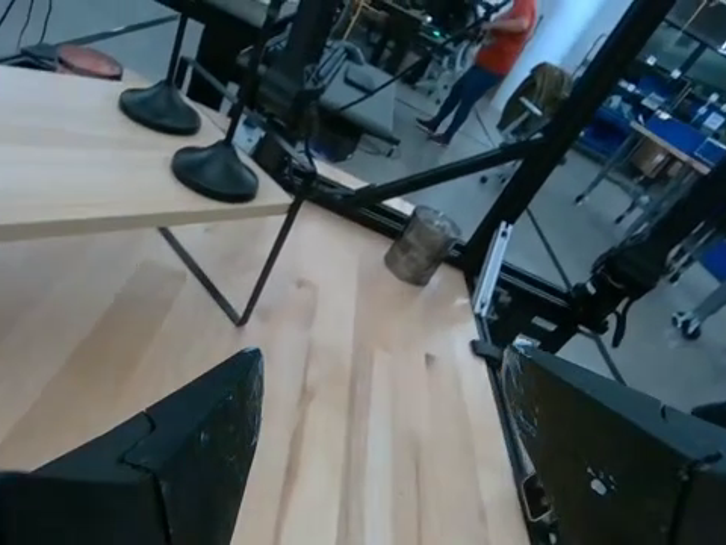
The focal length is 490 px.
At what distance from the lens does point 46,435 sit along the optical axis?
308mm

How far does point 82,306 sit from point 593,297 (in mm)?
772

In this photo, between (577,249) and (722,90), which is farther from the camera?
(722,90)

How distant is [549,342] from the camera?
34.11 inches

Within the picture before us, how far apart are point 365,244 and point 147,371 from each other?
410 mm

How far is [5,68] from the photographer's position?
1.182ft

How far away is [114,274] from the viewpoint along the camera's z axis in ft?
1.471

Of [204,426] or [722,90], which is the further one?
[722,90]

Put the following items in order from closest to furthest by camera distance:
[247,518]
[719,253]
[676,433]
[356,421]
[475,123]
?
[676,433]
[247,518]
[356,421]
[719,253]
[475,123]

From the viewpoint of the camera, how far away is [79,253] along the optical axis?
448 mm

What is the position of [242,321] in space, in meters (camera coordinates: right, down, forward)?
(-0.118, 0.048, 0.474)

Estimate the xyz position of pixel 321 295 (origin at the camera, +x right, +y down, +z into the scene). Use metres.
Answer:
(-0.050, 0.028, 0.580)

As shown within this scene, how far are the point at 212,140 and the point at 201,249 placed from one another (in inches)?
5.93

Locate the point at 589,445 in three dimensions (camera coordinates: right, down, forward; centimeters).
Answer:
(3.6, 2.7, 7.9)

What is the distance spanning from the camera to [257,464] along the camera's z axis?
367 millimetres

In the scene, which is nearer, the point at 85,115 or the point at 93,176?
the point at 93,176

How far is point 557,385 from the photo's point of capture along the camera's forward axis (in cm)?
8.7

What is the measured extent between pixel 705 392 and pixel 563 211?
2.314 meters

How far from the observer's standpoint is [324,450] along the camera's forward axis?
1.332 ft

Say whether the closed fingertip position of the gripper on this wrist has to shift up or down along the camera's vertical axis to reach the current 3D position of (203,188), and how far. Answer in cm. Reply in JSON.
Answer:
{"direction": "up", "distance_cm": 8.0}

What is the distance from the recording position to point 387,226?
0.781m

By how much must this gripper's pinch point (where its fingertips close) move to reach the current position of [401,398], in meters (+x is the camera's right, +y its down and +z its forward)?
(0.035, 0.109, 0.391)

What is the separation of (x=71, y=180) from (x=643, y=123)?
5549 mm

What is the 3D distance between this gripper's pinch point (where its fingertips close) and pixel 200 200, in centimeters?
27.1

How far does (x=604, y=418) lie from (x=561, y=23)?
529.4 centimetres

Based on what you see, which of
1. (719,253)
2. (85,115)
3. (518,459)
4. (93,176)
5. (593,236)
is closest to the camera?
(93,176)

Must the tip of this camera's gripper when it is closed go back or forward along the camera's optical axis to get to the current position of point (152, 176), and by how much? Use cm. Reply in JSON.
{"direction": "forward", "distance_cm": 22.7}
